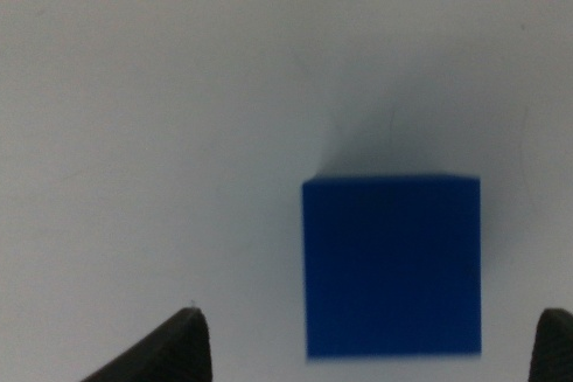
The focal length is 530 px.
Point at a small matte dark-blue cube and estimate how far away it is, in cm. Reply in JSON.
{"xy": [390, 226], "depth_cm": 14.4}
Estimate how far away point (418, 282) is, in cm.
14.5
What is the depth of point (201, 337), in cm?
11.2
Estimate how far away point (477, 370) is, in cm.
20.4
